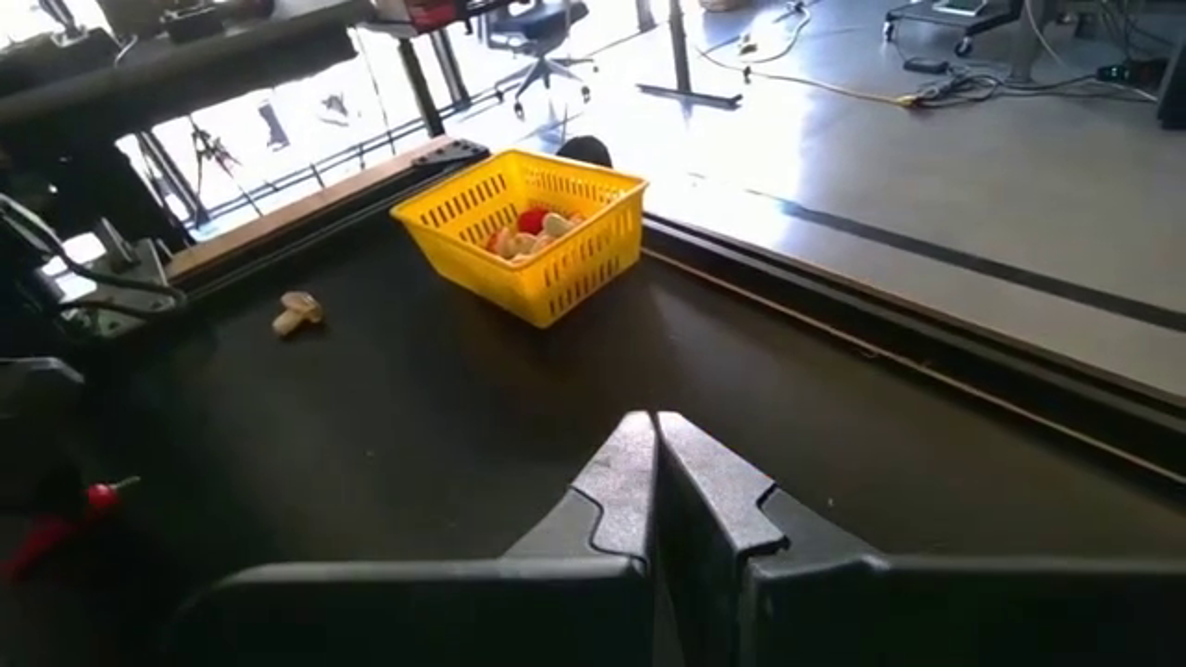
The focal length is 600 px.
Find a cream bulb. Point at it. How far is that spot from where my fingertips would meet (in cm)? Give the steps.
Where the fingertips would meet: at (663, 436), depth ≈ 10.9 cm
Cream bulb: at (293, 314), depth ≈ 42.8 cm
Ahead = object depth − fingertip depth = 42.8 − 10.9 = 31.9 cm
Right of the fingertips ≈ -23.3 cm
Down from the fingertips ≈ -3.3 cm
Straight-line distance = √(ahead² + right² + down²) = √(31.9² + (-23.3)² + (-3.3)²) = 39.6 cm
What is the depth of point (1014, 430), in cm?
25.2
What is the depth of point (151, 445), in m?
0.363
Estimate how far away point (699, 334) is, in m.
0.341
